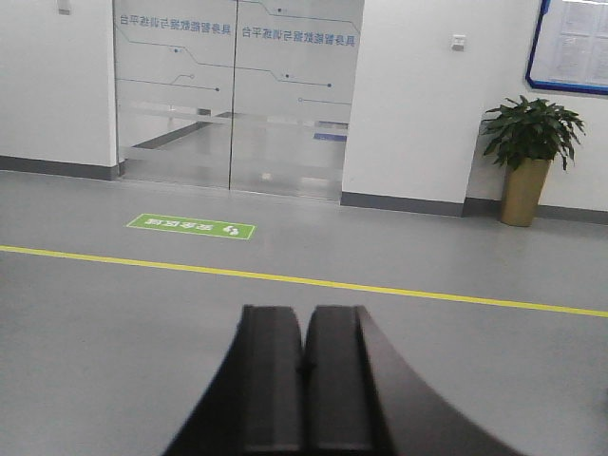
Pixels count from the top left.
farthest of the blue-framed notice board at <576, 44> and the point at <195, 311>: the blue-framed notice board at <576, 44>
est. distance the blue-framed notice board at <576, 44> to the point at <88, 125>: 3.72 meters
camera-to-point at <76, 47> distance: 3.51 meters
